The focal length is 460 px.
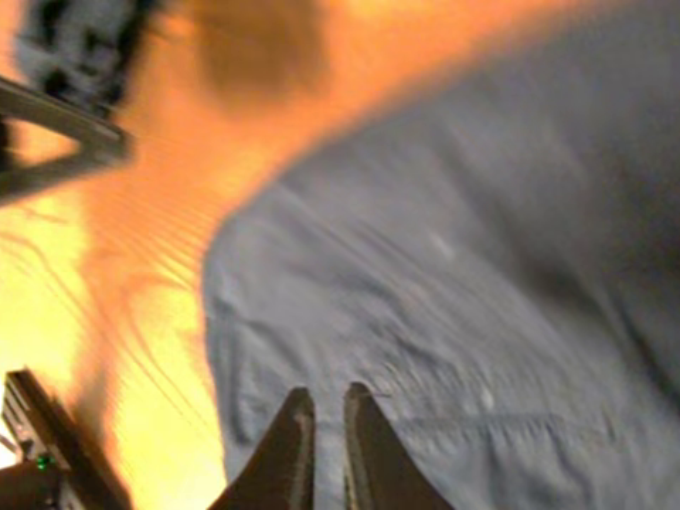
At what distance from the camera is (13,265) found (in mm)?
604

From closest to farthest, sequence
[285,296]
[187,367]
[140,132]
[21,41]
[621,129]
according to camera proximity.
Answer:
[621,129], [285,296], [187,367], [140,132], [21,41]

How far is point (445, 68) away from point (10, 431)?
1.937 feet

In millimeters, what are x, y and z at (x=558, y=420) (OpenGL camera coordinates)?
(81, -61, -171)

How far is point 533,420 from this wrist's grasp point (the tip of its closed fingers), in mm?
116

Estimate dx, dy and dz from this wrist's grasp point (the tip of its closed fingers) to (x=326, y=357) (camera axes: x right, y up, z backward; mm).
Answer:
(-4, -20, -148)

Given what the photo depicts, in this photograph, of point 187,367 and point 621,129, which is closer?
point 621,129

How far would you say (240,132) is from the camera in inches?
11.84

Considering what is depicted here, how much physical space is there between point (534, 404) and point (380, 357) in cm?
7.1

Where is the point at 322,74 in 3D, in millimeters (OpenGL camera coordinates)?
(-10, 101, -256)

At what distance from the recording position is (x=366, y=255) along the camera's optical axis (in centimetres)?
23.0

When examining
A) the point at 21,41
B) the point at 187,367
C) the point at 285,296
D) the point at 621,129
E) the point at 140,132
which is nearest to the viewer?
the point at 621,129

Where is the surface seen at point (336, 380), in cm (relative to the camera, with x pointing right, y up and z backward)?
(-0.2, -6.4, -23.7)

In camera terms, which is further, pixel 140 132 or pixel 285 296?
pixel 140 132

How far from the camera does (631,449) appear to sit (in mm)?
157

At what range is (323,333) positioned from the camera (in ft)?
0.807

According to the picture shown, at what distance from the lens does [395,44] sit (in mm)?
225

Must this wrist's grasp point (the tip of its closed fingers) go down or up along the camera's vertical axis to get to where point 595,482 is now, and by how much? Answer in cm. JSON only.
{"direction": "down", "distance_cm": 4.5}

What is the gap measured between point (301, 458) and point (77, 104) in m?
0.449

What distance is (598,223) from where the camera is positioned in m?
0.166

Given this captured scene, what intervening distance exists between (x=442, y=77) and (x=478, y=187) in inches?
2.15

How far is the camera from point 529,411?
17.8 cm

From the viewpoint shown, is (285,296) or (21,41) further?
(21,41)

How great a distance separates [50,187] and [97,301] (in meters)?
0.273

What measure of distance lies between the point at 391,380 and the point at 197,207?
19.2 centimetres

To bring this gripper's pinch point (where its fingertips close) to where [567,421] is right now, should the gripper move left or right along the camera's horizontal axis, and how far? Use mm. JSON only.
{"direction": "right", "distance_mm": 86}

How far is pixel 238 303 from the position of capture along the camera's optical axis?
0.292 meters
